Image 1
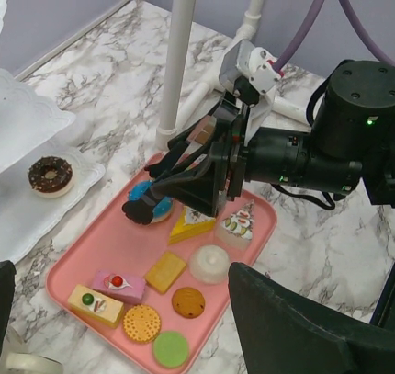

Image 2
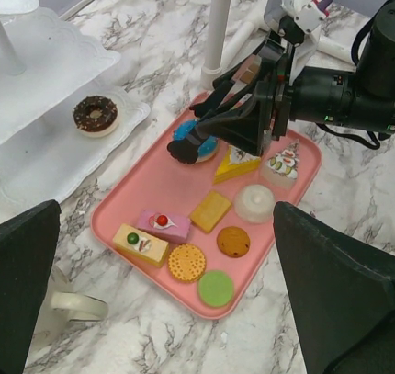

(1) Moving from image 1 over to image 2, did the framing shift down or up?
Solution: down
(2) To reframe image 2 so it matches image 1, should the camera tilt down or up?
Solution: up
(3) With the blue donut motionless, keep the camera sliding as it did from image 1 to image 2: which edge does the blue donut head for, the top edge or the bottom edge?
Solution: the top edge
